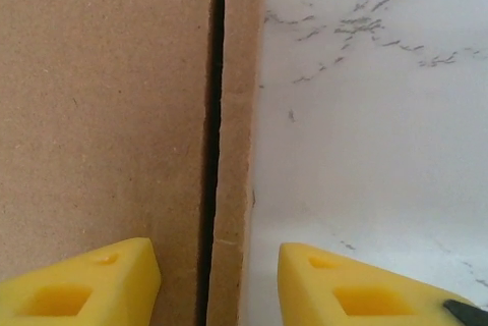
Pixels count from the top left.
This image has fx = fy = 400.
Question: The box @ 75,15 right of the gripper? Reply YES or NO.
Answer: NO.

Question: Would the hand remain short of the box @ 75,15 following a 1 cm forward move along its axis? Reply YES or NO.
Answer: YES.

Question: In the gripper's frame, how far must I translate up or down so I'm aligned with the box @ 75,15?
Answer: 5.1 cm up.

